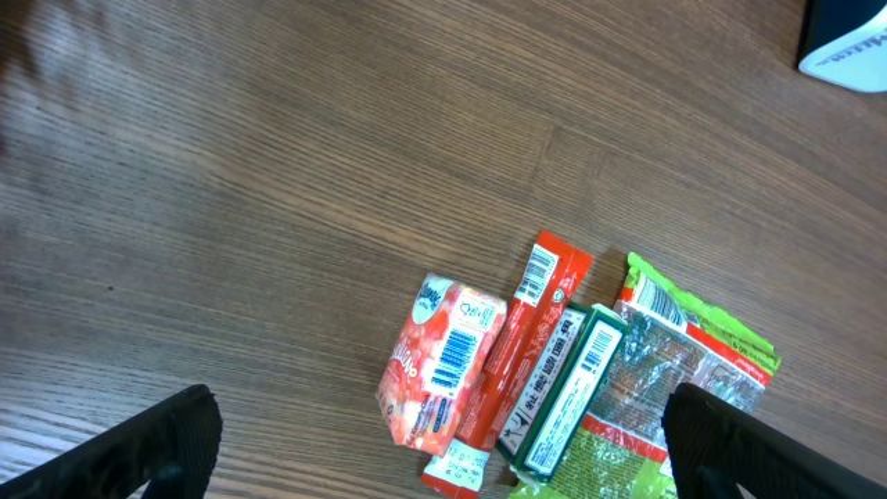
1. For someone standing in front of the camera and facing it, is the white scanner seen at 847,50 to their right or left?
Left.
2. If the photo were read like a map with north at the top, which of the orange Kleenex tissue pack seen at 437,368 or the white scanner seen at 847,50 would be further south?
The orange Kleenex tissue pack.
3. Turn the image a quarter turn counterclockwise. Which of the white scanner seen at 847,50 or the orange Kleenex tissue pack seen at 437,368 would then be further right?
The orange Kleenex tissue pack.
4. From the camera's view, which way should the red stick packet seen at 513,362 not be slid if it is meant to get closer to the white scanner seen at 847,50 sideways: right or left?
Left.
